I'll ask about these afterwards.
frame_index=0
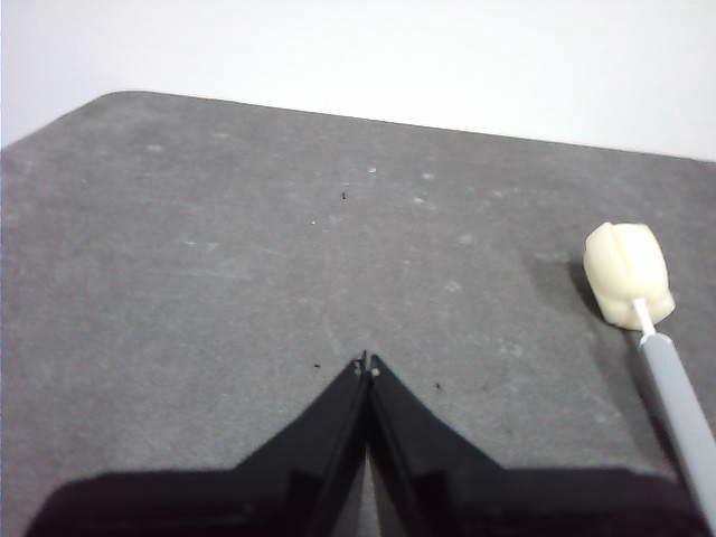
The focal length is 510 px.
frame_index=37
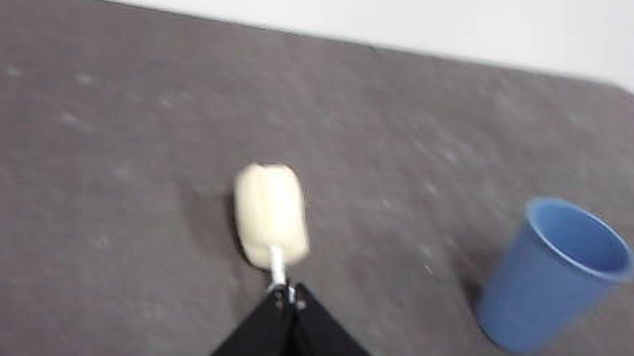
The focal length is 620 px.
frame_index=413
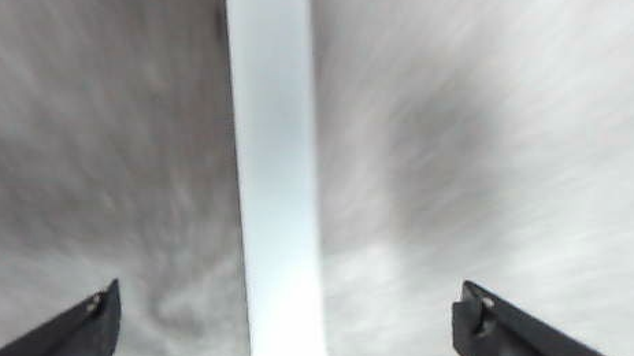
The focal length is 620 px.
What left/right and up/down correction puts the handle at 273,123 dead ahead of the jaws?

0.2 in to the left, 1.2 in up

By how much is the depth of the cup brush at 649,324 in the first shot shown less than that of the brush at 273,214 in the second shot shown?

4.6 in

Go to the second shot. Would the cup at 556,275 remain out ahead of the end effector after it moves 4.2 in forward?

yes

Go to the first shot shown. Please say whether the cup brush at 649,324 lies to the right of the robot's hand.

yes

